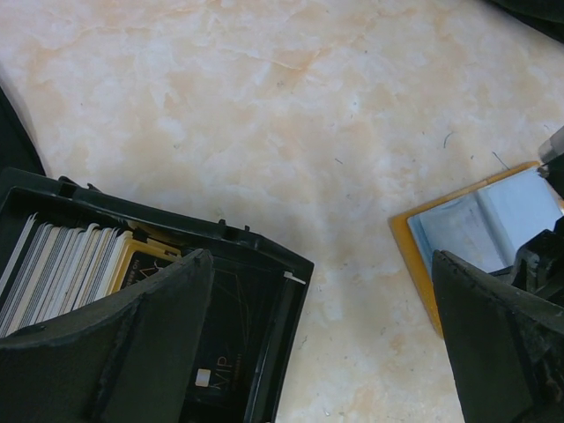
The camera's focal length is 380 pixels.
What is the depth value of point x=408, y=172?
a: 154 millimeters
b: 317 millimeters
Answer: b
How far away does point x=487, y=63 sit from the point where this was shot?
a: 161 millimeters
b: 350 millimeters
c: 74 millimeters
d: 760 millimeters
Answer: b
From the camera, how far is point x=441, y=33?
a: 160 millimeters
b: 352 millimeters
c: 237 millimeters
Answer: b
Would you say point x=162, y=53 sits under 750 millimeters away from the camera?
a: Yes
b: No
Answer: a
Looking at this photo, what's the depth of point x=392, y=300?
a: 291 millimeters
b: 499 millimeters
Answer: a
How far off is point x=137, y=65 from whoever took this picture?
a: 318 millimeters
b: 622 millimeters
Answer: a
